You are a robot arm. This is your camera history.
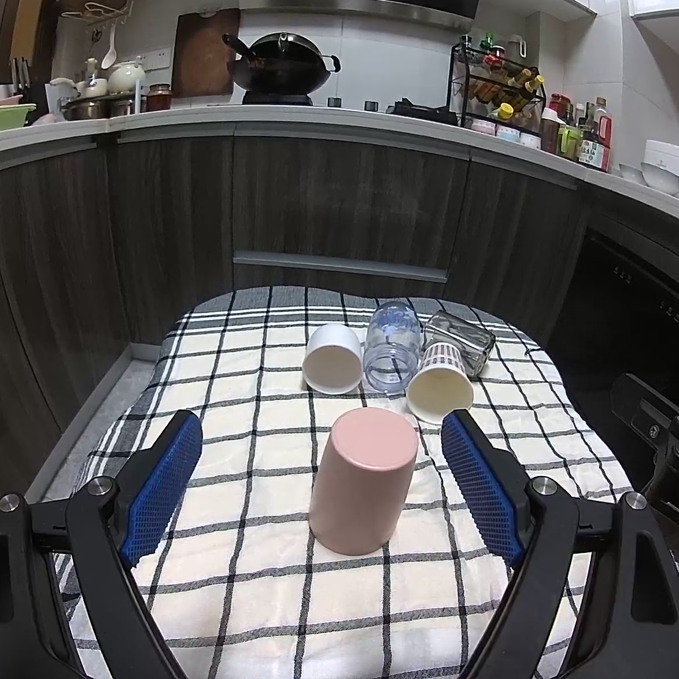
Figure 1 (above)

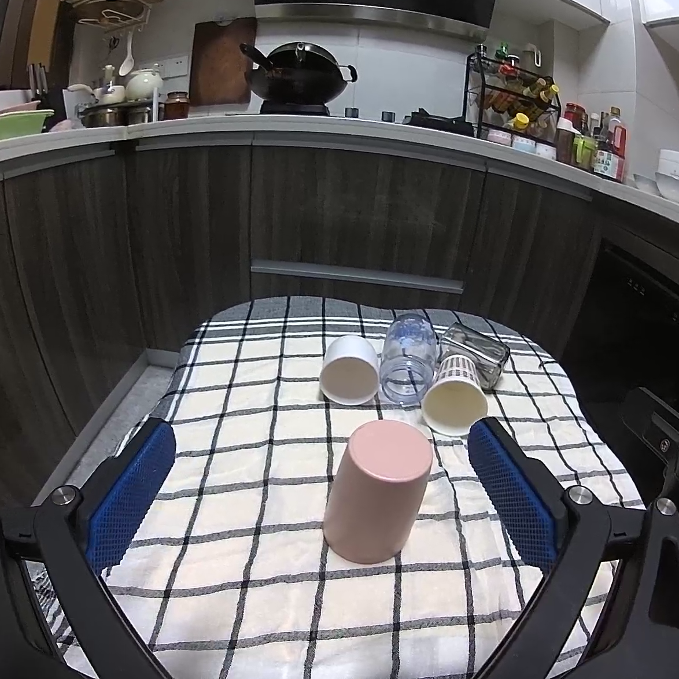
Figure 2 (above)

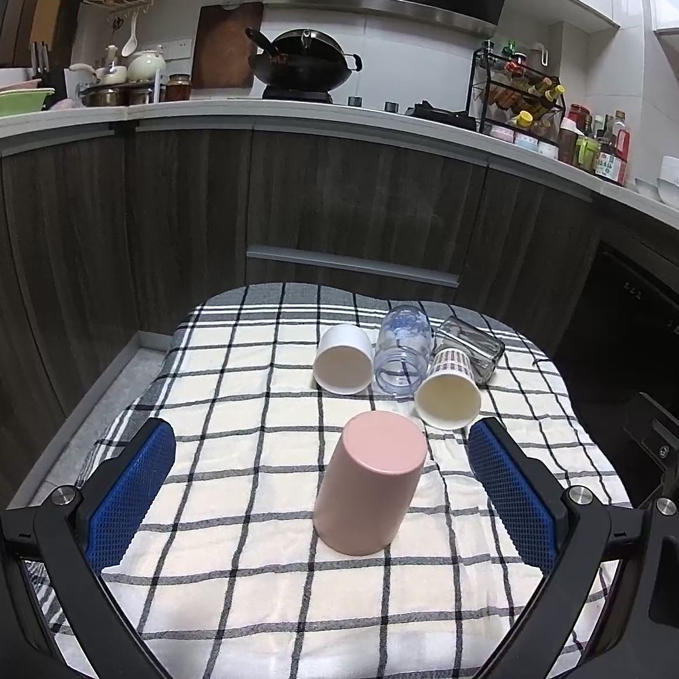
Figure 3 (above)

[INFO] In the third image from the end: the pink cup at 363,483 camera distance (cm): 19.9
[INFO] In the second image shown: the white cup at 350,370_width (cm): 6.4
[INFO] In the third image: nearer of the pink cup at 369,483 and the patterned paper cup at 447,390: pink cup
